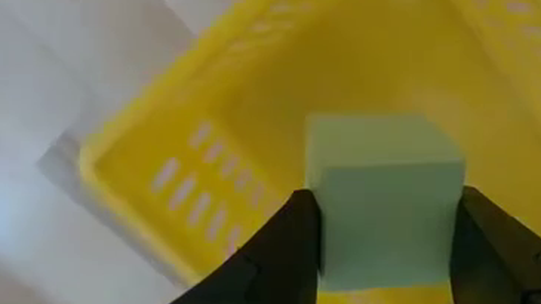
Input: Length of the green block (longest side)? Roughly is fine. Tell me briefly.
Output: Roughly 4 centimeters at its longest.
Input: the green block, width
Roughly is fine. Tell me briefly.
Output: Somewhere near 3 centimeters.
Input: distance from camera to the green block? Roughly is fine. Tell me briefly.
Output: Looks like 10 centimeters.
